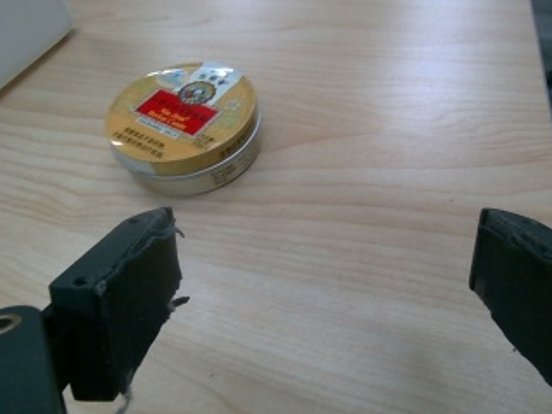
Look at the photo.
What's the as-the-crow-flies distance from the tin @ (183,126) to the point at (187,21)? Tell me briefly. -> About 0.145 metres.
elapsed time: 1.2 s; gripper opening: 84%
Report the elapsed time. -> The elapsed time is 1.2 s.
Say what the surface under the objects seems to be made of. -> It seems to be made of light wood or a wood-look laminate.
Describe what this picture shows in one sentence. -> A round gold-topped tin with a red label sits on a light wood-grain table, with the black fingers of a gripper in the foreground.
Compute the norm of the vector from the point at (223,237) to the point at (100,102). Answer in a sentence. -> I get 0.126 metres.
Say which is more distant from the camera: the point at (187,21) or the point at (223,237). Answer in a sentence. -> The point at (187,21), it's more distant.
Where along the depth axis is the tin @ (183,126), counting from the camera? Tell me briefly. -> Estimated at 0.164 metres.
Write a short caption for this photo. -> Gripper approaching a round tin
